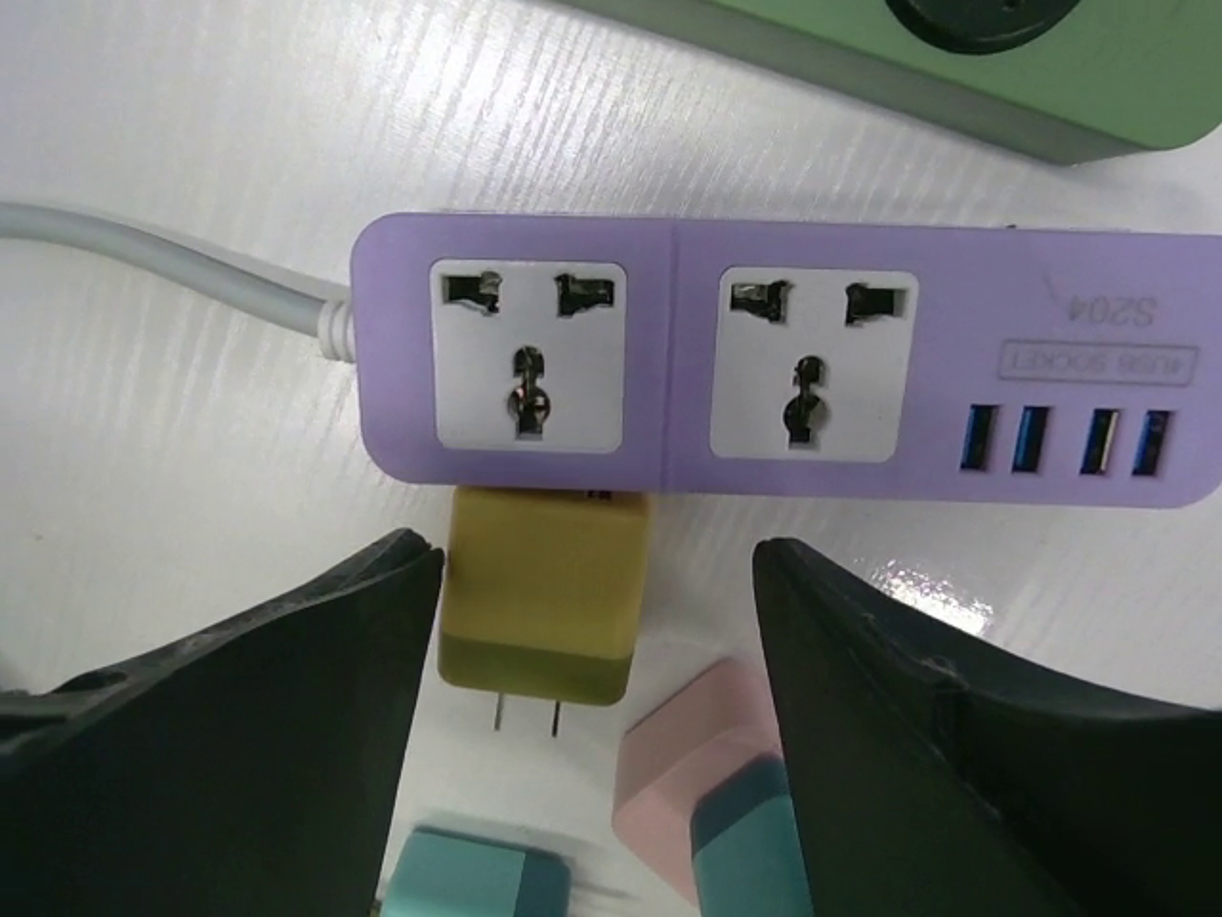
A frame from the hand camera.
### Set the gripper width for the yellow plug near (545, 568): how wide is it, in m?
0.039 m

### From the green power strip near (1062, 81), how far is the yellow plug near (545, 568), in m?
0.121 m

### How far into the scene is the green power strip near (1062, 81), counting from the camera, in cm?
11.8 cm

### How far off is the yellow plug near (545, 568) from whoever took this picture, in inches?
5.8 in

